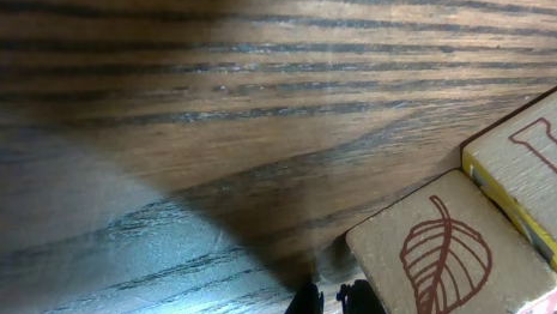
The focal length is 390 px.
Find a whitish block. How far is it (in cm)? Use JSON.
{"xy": [462, 281], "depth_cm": 7.4}
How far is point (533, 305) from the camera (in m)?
0.072
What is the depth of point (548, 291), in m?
0.071
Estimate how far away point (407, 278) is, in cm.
7.6
